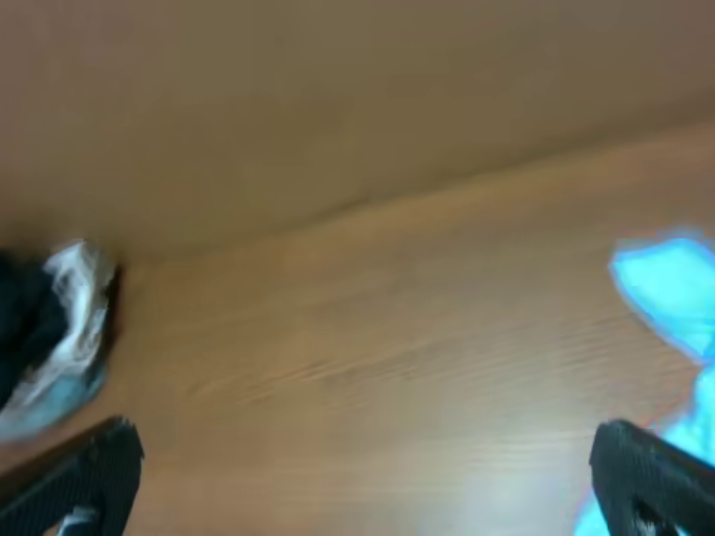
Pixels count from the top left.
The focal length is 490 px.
Looking through the camera, the spot at x=248, y=237 is about 82.2 cm away.
The distance from the camera to the spot at x=645, y=173 comes out to 62.2 cm.
In this image, the depth of the spot at x=499, y=487 is roughly 48.6 cm.
The scene depth at the spot at x=398, y=246 is 70.0 cm.
From the lens, the spot at x=425, y=280 is about 65.3 cm away.
As far as I can tell, the spot at x=414, y=48 is 54.9 cm from the camera.
The spot at x=706, y=27 sits 54.6 cm from the camera.
